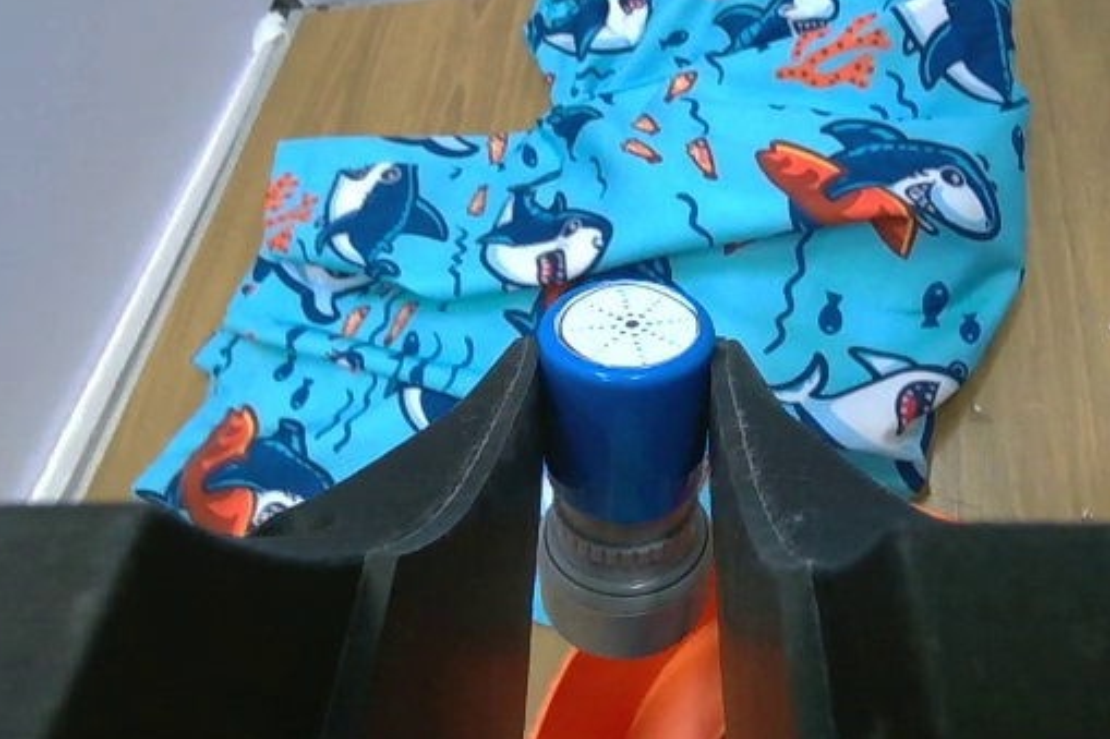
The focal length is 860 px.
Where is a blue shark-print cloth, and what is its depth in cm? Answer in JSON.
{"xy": [781, 134], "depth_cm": 33.1}
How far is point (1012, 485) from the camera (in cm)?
28.8
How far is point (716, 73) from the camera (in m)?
0.360
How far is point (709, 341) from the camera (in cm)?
13.2
